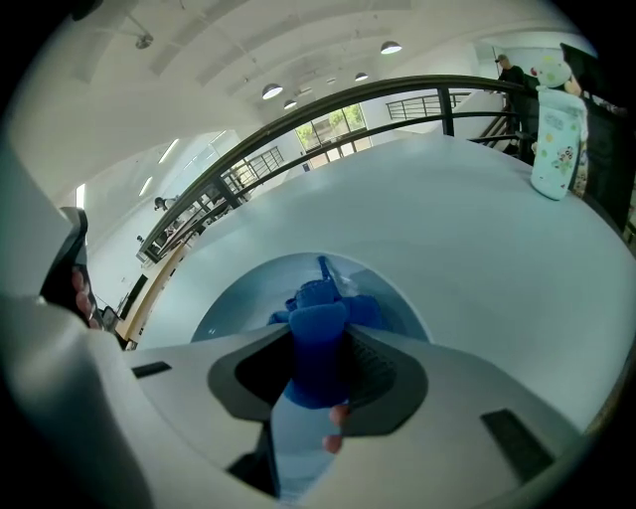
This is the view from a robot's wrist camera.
<question>camera to the cloth seen at <315, 328> distance pls
Use a full sentence.</question>
<answer>The distance between the lens and the cloth seen at <315, 328> is 8.5 cm.</answer>
<question>How far is pixel <427, 265> from the plate seen at <238, 298>? Tell me briefly.</question>
<answer>Straight-line distance, pixel <427, 265> to the plate seen at <238, 298>: 23.5 cm.</answer>
<question>From the cloth seen at <315, 328>, how far is pixel <235, 318>? Tell me briefly.</question>
<answer>Straight-line distance, the cloth seen at <315, 328> to pixel <235, 318>: 15.0 cm.</answer>
